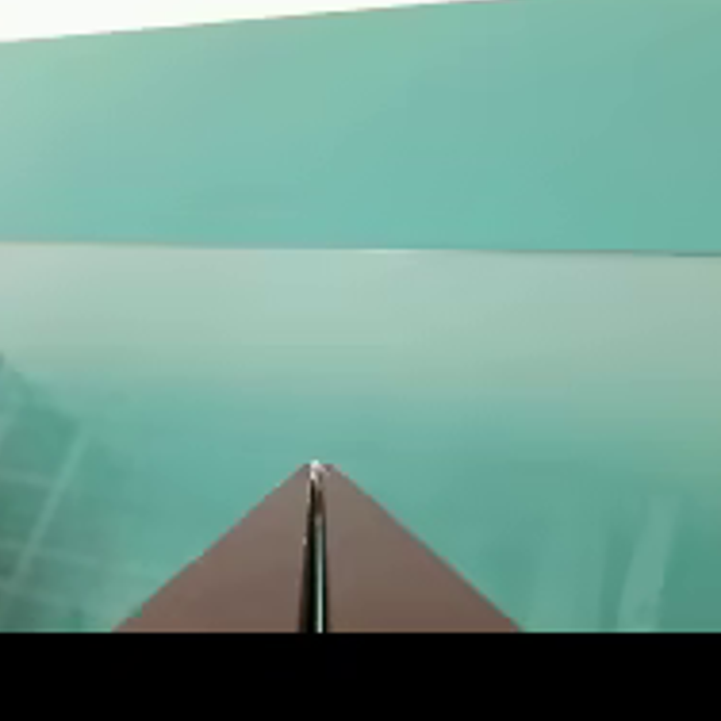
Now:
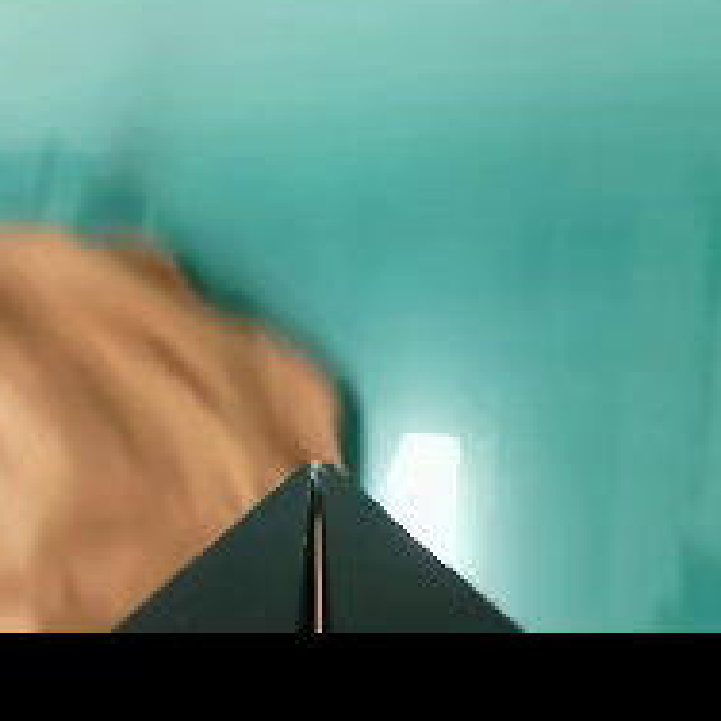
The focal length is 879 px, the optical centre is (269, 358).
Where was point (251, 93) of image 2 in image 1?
[291, 400]
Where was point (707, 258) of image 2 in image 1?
[644, 609]
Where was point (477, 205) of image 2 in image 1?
[466, 529]
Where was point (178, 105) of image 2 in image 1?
[228, 396]
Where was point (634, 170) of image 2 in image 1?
[592, 527]
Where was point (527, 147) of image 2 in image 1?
[510, 491]
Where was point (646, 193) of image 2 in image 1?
[599, 547]
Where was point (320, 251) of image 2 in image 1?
hidden
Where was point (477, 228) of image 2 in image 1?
[465, 547]
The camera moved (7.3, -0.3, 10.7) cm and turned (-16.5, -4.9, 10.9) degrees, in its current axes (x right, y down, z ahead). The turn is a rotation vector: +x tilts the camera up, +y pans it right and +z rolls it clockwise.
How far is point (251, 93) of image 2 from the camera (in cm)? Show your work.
Match in image 1: (291, 400)
Lens distortion: small
Corrected for the turn = (291, 400) rotated by (16.5, 4.9, -10.9) degrees = (351, 131)
Shift in x = 351 - 251 = 100 px
Pixels from centre = 351 - 269 = 82 px
Depth = (focal length × move right - pixels from centre × move ahead) / shift = (879 × 7.3 - 82 × 10.7) / 100 = (6416.7 - 877.4) / 100 = 5539.3 / 100 = 55.4 cm
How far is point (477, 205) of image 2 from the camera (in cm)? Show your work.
Match in image 1: (466, 529)
Lens distortion: small
Corrected for the turn = (466, 529) rotated by (16.5, 4.9, -10.9) degrees = (550, 228)
Shift in x = 550 - 477 = 73 px
Pixels from centre = 550 - 269 = 281 px
Depth = (focal length × move right - pixels from centre × move ahead) / shift = (879 × 7.3 - 281 × 10.7) / 73 = (6416.7 - 3006.7) / 73 = 3410 / 73 = 46.7 cm
